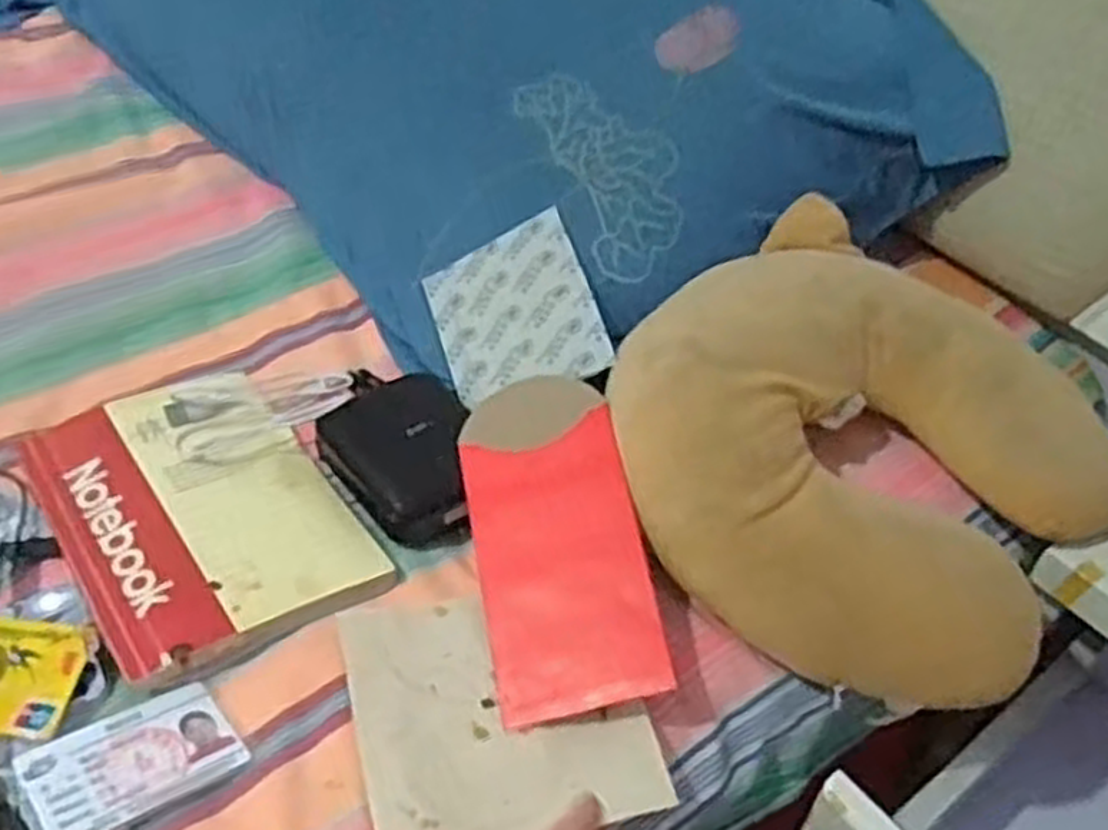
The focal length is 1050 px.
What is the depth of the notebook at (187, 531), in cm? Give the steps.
Endpoints: (76, 582), (322, 470)
True size ≈ 14.7 cm
Apparent size = √((322 − 76)² + (582 − 470)²) = 270 px
Distance from the camera = focal length × true size / apparent size = 1050 × 14.7 / 270 = 57.2 cm
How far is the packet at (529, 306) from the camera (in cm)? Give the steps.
Endpoints: (524, 221), (587, 377)
True size ≈ 10.2 cm
Apparent size = √((587 − 524)² + (377 − 221)²) = 168 px
Distance from the camera = focal length × true size / apparent size = 1050 × 10.2 / 168 = 63.8 cm
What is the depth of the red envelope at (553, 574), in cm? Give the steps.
Endpoints: (520, 380), (597, 711)
True size ≈ 17.9 cm
Apparent size = √((597 − 520)² + (711 − 380)²) = 340 px
Distance from the camera = focal length × true size / apparent size = 1050 × 17.9 / 340 = 55.3 cm
